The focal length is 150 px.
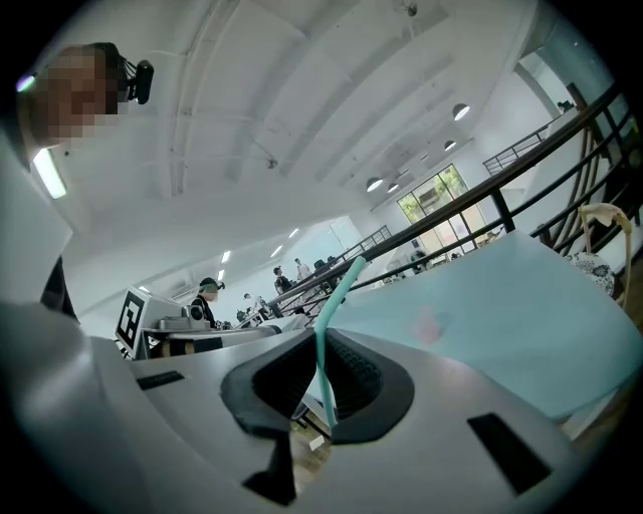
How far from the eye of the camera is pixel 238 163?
104.54 inches

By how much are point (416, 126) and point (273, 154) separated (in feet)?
16.93

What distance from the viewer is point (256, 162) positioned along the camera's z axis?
2.96 m

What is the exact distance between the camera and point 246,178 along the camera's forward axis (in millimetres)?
3218

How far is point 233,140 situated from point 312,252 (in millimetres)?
4992

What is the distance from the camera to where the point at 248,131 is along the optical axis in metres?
2.14

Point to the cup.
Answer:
(429, 324)

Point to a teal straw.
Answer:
(322,329)

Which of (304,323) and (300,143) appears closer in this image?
(304,323)

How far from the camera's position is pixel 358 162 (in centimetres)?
502.2

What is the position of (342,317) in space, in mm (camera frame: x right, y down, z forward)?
(155, 435, 999)

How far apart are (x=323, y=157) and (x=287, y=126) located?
5.909 feet

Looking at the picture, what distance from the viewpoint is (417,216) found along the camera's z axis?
22.754ft

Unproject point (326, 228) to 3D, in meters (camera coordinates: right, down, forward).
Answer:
(0.270, -1.149, 6.406)

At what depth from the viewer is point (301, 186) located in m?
4.58

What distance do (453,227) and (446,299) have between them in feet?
29.39

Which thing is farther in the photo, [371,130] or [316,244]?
[316,244]

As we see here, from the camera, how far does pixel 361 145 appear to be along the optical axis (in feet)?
13.73

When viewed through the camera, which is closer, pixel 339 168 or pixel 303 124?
pixel 303 124
